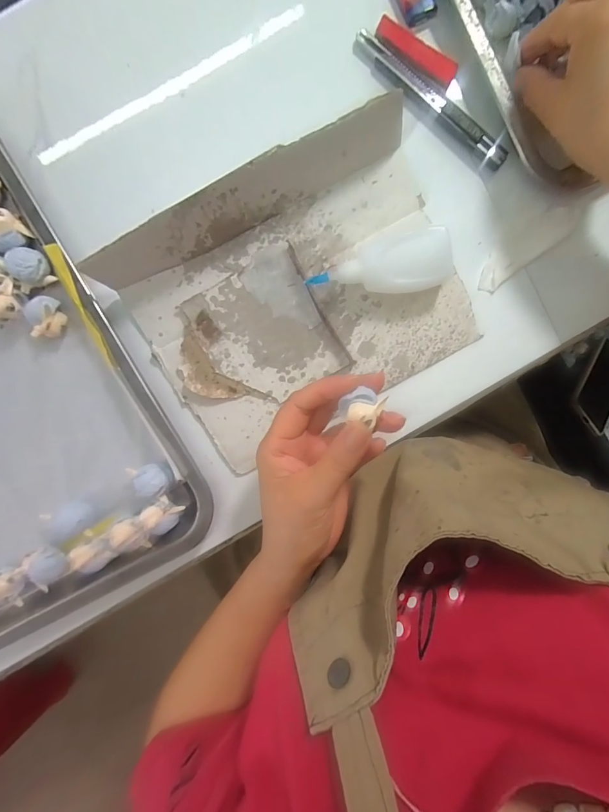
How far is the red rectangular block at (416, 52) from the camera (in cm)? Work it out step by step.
Edge pixels: (377, 25), (454, 77)
Actual size across the line of sight ≈ 6.7 cm
Size in the image = √((454 - 377)² + (77 - 25)²) = 93 px
Focal length ≈ 380 px
Distance = focal length × actual size / size in the image = 380 × 6.7 / 93 = 27.4 cm
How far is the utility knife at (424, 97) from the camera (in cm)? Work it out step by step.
Edge pixels: (358, 32), (502, 164)
Actual size across the line of sight ≈ 14.3 cm
Size in the image = √((502 - 358)² + (164 - 32)²) = 195 px
Distance = focal length × actual size / size in the image = 380 × 14.3 / 195 = 27.9 cm
